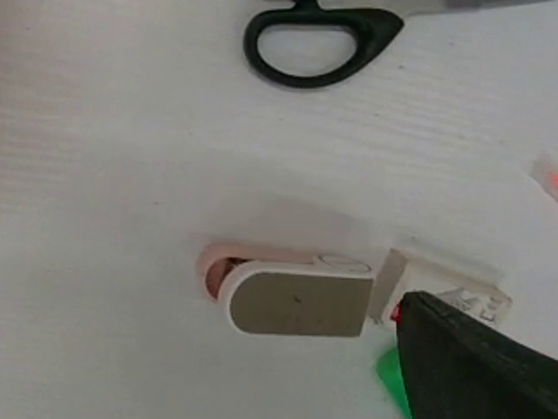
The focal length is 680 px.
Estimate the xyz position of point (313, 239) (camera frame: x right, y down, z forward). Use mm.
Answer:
(14, 12, 281)

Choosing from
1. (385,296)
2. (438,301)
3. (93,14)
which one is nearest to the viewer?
(438,301)

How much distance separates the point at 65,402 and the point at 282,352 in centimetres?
9.3

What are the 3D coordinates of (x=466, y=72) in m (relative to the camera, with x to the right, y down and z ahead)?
(0.074, -0.055, 0.281)

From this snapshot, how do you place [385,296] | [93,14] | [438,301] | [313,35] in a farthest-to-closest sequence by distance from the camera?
1. [385,296]
2. [313,35]
3. [93,14]
4. [438,301]

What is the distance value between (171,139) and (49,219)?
5.5cm

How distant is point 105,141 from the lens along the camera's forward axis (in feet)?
0.819

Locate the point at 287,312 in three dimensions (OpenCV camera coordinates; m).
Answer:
(0.003, 0.037, 0.245)

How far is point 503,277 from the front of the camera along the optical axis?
1.010 feet

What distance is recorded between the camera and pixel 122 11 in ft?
0.790

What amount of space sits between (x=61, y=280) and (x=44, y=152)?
5.1 centimetres

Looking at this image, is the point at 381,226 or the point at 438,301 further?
the point at 381,226

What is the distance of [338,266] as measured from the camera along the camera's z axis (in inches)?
10.23

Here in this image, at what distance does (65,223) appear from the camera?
0.253 meters

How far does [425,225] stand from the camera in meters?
0.292

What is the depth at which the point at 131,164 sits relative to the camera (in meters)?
0.254

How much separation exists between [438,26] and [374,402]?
0.162 m

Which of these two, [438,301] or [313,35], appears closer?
[438,301]

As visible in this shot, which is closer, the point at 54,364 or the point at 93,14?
the point at 93,14

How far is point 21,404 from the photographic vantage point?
26.5cm

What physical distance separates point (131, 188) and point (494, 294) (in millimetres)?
156

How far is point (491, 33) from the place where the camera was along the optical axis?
0.917 ft
